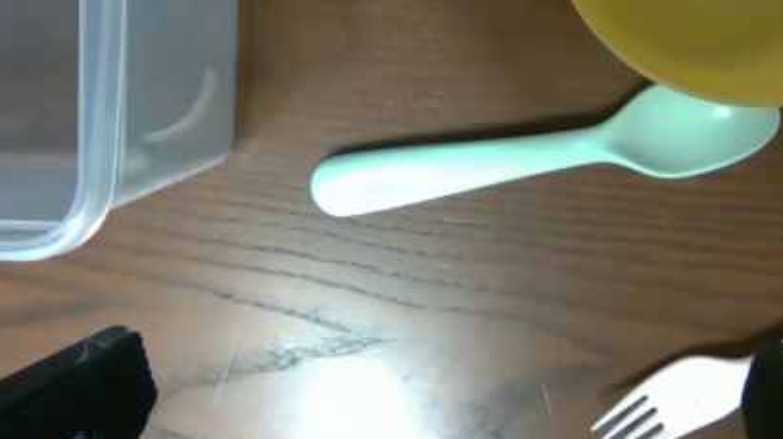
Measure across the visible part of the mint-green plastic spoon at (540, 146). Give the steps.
Physical size ≈ 16.0 cm
Edge pixels: (315, 172), (780, 119)
Size in pixels = sqrt((780 - 315)^2 + (172 - 119)^2) = 468 px
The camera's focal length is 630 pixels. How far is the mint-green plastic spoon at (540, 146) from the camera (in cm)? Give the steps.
Distance from the camera = focal length * physical size / size in pixels = 630 * 16.0 / 468 = 21.5 cm
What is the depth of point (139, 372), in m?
0.095
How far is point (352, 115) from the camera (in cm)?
22.8
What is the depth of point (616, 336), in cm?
22.6
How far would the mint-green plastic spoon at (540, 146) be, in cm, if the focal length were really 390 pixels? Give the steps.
Distance from the camera = focal length * physical size / size in pixels = 390 * 16.0 / 468 = 13.3 cm
